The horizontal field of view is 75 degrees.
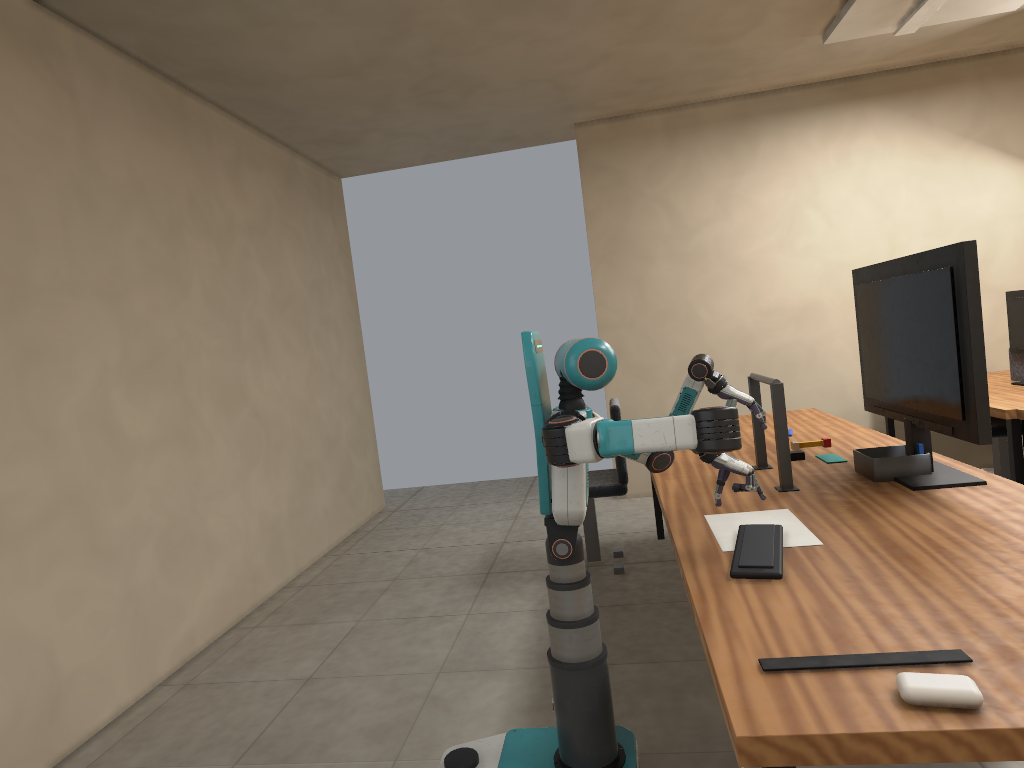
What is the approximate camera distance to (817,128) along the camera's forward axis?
5037 millimetres

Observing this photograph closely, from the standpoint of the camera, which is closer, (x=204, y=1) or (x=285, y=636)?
(x=204, y=1)

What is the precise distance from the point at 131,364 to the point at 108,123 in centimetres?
115.7

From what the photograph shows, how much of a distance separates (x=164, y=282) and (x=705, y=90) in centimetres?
390.2

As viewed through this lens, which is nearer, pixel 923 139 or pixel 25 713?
pixel 25 713

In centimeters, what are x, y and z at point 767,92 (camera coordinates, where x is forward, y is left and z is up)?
(506.8, -194.7, 222.1)

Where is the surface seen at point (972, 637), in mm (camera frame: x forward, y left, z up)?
(1203, -833, -459)

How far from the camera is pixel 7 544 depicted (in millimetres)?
2417

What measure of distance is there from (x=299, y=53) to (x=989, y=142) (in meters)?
4.823

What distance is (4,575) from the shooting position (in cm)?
239.2

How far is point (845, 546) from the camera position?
68.18 inches

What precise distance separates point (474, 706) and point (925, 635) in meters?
1.793

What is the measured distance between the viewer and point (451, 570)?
165.18 inches

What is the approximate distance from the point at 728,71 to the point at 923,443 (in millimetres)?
3289

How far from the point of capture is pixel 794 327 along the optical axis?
516.9 cm

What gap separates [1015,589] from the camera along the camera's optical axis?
4.499ft

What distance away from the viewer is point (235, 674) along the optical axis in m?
3.095

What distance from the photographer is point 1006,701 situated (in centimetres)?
100.7

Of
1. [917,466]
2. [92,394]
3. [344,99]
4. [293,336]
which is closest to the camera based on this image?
[917,466]

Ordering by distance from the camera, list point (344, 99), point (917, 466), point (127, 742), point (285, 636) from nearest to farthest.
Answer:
1. point (917, 466)
2. point (127, 742)
3. point (285, 636)
4. point (344, 99)

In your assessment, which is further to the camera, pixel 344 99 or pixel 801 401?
pixel 801 401

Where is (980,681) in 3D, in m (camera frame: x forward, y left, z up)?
(1.066, -0.751, -0.477)

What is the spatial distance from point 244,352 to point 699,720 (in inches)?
127.62
